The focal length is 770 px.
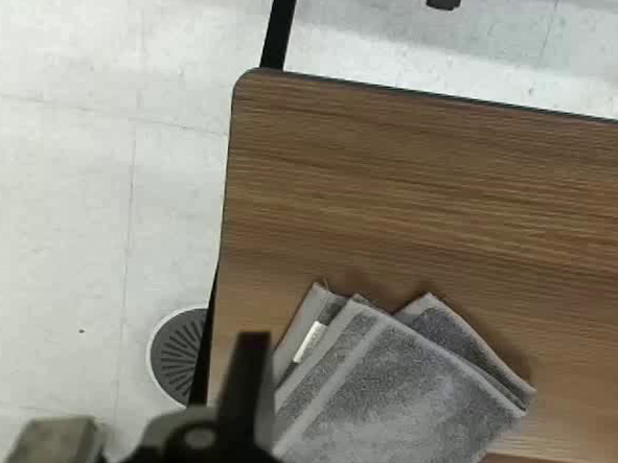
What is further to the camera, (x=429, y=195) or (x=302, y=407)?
(x=302, y=407)

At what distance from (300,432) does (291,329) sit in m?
0.10

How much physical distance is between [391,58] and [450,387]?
0.73 metres

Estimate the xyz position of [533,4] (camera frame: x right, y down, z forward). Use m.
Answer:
(0.341, -0.343, 1.164)

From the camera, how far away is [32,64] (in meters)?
1.24

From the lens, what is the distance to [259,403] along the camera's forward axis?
0.423 feet

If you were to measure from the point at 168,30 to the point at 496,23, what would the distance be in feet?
1.63

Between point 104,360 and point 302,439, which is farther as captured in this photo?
point 104,360

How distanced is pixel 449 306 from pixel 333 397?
0.12 meters

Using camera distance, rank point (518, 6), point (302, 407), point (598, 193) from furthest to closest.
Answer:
point (518, 6) → point (302, 407) → point (598, 193)

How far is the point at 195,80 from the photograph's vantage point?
4.017 ft

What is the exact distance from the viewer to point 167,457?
110 millimetres

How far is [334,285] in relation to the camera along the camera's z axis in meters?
0.58

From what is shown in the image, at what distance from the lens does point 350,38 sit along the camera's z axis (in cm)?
120.5

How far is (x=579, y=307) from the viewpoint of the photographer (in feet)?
1.88

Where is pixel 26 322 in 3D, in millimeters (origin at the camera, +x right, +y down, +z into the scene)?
(-512, 167, 1425)

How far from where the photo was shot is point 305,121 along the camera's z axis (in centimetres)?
53.1

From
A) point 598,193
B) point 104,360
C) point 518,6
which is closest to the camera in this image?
point 598,193

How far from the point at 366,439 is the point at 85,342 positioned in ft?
3.02

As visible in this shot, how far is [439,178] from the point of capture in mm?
540

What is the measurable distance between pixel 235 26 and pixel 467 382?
2.514ft

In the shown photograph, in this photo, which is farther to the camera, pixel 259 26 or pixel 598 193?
pixel 259 26

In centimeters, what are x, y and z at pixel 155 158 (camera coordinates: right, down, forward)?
(-24.9, -11.8, 128.0)
